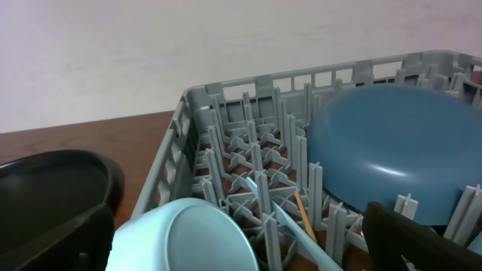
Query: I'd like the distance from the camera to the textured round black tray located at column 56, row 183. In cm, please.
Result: 40.9 centimetres
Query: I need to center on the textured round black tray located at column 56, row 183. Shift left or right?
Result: Left
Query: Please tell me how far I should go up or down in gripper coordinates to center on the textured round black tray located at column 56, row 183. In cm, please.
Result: 17.4 centimetres down
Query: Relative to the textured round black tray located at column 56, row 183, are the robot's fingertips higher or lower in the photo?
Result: Lower
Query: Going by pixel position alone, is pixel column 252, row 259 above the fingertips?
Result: No
